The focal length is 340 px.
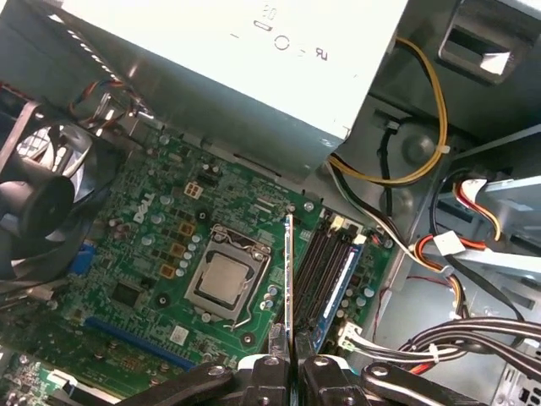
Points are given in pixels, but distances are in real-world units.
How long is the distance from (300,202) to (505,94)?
0.521 feet

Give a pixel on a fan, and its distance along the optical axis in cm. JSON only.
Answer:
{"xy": [42, 203], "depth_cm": 16.6}

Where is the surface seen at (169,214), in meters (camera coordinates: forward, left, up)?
(0.274, 0.082, -0.006)

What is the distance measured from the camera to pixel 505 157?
0.219 metres

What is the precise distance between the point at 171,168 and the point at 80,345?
14.4 cm

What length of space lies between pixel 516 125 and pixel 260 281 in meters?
0.224

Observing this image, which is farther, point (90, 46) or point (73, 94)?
point (73, 94)

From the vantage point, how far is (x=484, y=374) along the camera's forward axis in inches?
11.68

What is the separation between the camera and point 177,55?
0.454 ft

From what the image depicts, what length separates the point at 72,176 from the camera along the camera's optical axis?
0.192 metres

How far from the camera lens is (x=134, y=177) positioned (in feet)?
0.906

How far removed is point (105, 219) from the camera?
27.2 centimetres

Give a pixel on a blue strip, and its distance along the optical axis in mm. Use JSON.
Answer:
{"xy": [339, 288], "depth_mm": 251}

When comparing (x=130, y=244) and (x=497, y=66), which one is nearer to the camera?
(x=497, y=66)

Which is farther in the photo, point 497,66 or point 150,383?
point 150,383

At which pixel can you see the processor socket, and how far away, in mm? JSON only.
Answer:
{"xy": [223, 278], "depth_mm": 267}

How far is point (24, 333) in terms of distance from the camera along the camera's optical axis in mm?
211

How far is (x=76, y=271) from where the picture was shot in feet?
0.859

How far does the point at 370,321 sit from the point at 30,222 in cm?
24.9

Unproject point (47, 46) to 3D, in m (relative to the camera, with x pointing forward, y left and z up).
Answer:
(0.167, 0.112, 0.081)

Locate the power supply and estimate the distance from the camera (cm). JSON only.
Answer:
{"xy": [253, 51], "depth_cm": 13.9}
